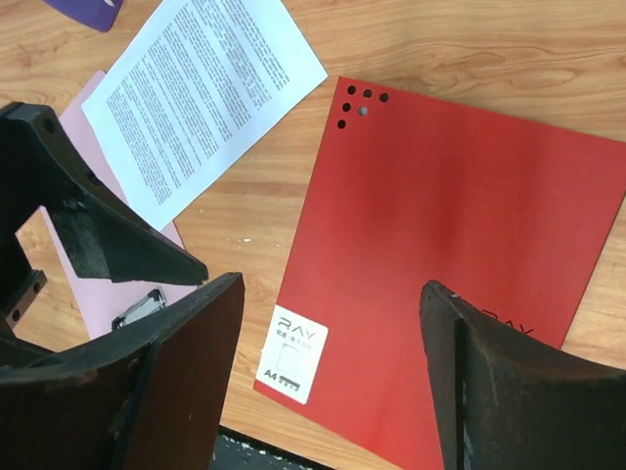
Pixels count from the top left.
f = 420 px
sensor-to-point column 144, row 211 distance: 0.520 m
point column 42, row 372 or point column 290, row 67 in front: Point column 42, row 372
3D dist point column 611, row 45 to point column 514, row 266: 0.169 m
point column 290, row 67 / point column 487, row 416 distance: 0.389 m
point column 295, row 244 distance from viewpoint: 0.411 m
point column 514, row 266 camera distance: 0.310 m
point column 487, row 416 camera range: 0.073 m
point column 611, row 45 z distance from camera: 0.272 m
